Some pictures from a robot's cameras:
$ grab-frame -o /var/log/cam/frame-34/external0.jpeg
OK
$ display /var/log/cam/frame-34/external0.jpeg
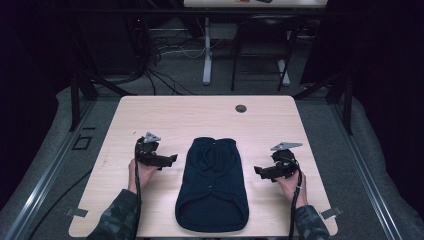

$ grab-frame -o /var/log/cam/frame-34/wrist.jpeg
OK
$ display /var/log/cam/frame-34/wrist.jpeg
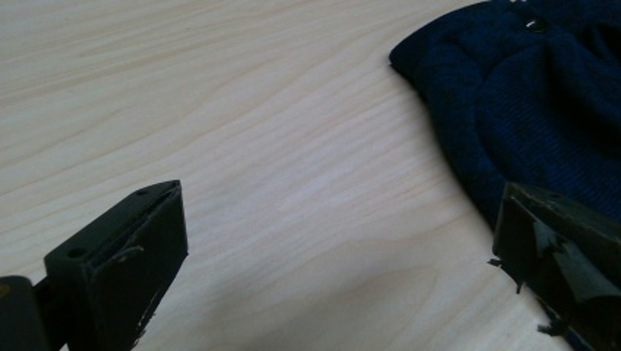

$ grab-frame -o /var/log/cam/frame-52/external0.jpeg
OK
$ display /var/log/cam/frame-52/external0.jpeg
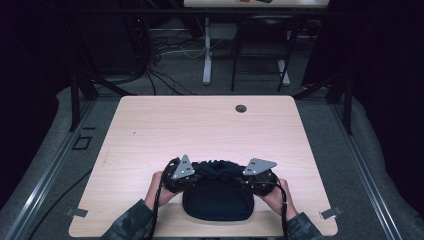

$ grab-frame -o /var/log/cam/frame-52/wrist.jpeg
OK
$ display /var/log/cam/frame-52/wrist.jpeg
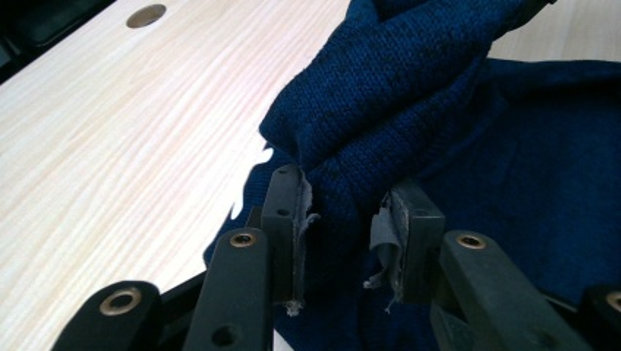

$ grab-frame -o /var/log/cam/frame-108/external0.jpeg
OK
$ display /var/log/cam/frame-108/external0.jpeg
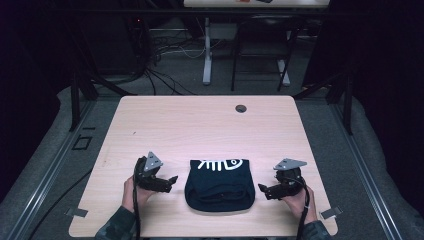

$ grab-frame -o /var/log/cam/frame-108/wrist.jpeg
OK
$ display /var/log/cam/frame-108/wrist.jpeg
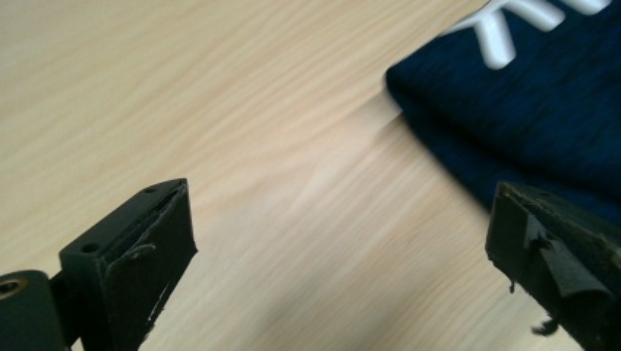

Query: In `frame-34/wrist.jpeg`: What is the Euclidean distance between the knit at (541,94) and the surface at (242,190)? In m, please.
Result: 0.151
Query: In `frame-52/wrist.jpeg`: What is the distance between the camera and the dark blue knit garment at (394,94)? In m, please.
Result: 0.087
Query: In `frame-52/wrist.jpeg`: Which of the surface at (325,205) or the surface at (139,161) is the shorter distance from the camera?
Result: surface at (325,205)
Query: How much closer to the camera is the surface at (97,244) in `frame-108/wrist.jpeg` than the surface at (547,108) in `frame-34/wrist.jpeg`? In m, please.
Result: 0.092
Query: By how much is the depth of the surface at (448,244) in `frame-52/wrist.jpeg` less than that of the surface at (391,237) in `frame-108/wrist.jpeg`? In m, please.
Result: 0.068
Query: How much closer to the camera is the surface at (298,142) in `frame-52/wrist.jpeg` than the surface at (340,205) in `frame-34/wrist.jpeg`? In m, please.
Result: 0.029
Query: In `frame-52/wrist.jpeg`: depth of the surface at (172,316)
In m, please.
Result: 0.065
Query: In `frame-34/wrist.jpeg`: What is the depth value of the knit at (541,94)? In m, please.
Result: 0.154
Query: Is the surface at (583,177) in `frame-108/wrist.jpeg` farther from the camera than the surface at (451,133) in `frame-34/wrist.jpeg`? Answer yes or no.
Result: no
